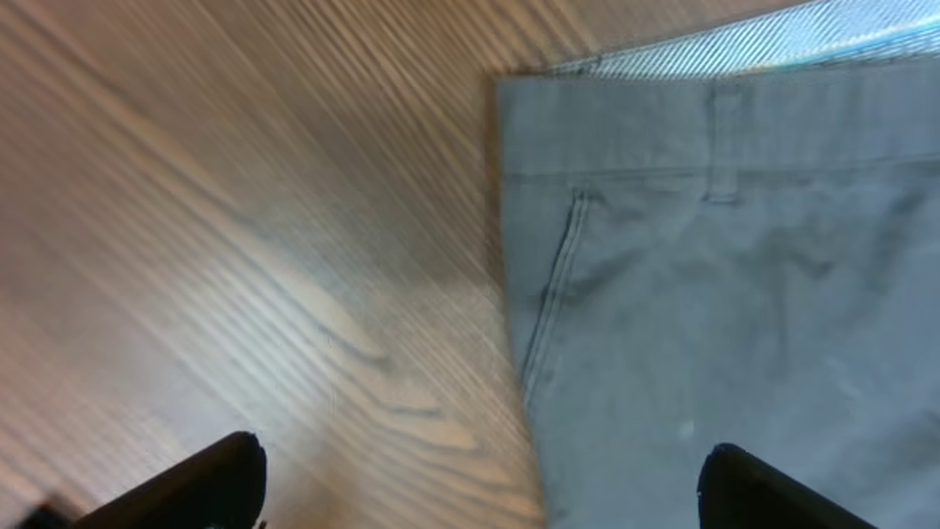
What side-to-side motion aligns the claw with the waistband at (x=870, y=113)?
A. 0.163 meters left B. 0.163 meters right
Answer: B.
What side-to-side motion aligns the claw with the trousers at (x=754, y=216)?
A. 0.120 meters right B. 0.120 meters left
Answer: A.
How far does the hand have to reach forward to get level with the waistband?
A. 0.019 meters B. 0.038 meters C. 0.078 meters D. 0.160 meters
Answer: D.
